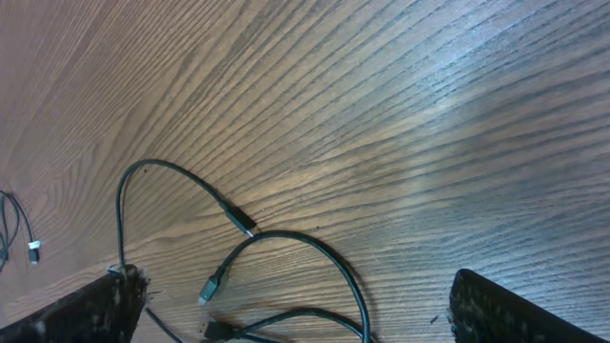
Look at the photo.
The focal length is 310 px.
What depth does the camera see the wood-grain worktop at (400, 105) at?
6.8 inches
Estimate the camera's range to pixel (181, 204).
11.5 inches
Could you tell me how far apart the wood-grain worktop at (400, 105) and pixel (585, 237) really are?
4.3 inches
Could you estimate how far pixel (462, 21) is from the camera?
5.9 inches
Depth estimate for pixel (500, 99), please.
5.9 inches
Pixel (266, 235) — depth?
9.6 inches
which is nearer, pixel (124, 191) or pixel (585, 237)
pixel (585, 237)
